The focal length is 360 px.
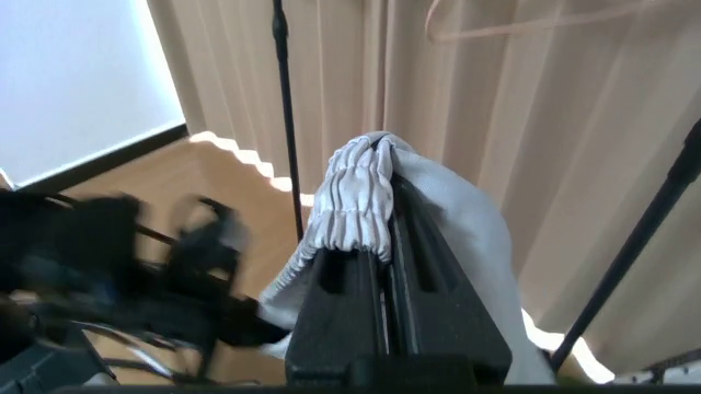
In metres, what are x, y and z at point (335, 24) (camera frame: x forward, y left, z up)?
(0.906, 0.040, 0.447)

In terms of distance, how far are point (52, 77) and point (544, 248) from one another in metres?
2.049

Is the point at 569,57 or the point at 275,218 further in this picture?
the point at 275,218

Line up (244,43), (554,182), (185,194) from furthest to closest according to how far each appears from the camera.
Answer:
(185,194)
(244,43)
(554,182)

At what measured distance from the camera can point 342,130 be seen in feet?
3.607

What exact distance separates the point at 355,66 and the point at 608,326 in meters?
0.968

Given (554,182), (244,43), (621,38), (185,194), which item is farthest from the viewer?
(185,194)

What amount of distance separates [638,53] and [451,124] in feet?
1.226

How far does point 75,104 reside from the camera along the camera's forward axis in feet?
5.416

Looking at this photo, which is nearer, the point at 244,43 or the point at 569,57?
the point at 569,57

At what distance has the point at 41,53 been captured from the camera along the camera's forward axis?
1.485 metres

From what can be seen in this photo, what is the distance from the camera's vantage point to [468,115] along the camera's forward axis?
84.9 cm

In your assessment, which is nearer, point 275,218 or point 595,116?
point 595,116

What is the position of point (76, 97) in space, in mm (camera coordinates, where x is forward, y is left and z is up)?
(1641, 1290, 476)

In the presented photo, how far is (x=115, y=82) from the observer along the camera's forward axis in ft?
5.602

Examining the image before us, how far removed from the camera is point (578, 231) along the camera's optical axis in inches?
33.74

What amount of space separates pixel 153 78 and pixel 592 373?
2.143 meters

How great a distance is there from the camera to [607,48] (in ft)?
2.092

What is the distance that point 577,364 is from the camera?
3.089 feet

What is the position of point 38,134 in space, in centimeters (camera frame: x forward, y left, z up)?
(162.0, 144.7, 30.3)

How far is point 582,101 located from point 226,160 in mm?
1366

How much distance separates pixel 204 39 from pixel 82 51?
75.7cm

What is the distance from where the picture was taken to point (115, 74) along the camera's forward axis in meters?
1.691
